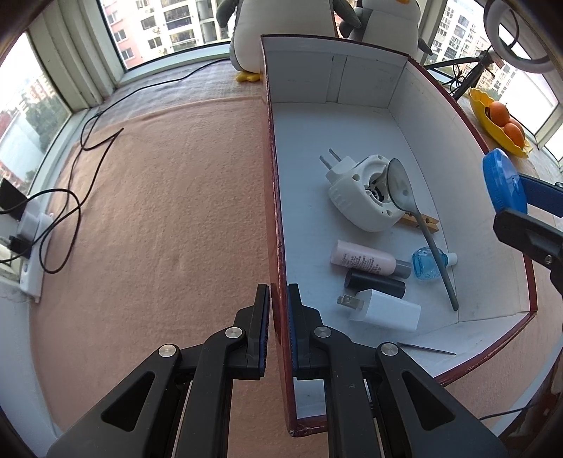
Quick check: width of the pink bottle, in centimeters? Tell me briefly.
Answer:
That'd be about 1.9 cm.
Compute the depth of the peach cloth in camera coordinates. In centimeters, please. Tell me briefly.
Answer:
Depth: 19.9 cm.
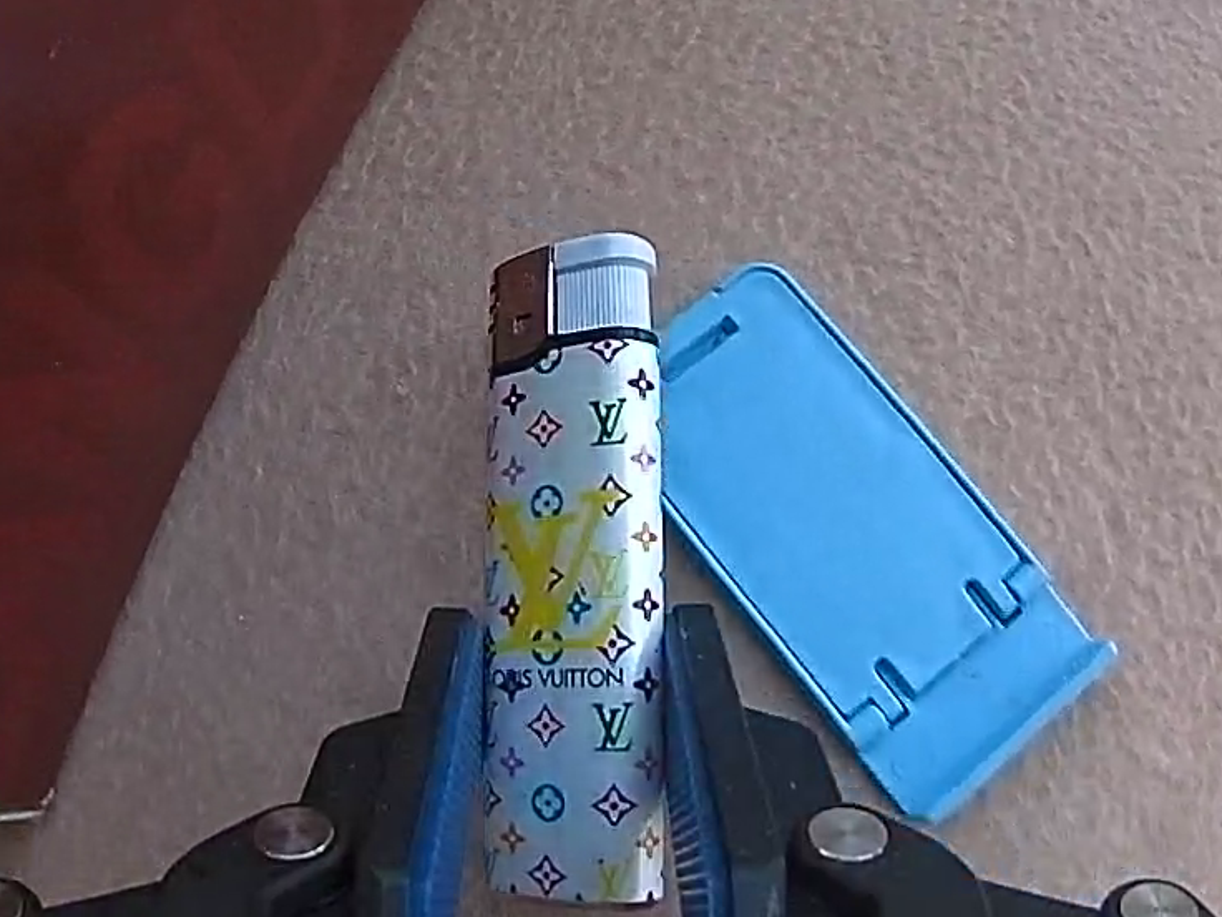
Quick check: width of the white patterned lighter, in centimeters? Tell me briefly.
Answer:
That'd be about 2.1 cm.
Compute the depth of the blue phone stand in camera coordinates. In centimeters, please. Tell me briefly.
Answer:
Depth: 13.5 cm.
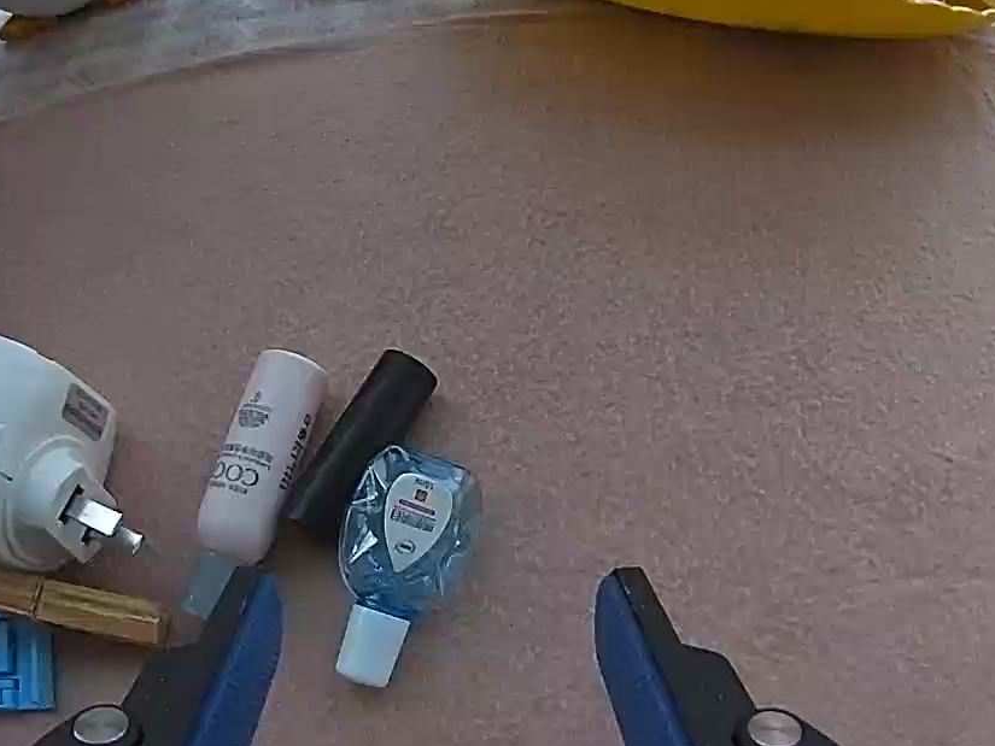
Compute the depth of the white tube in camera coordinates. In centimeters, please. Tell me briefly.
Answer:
Depth: 18.1 cm.
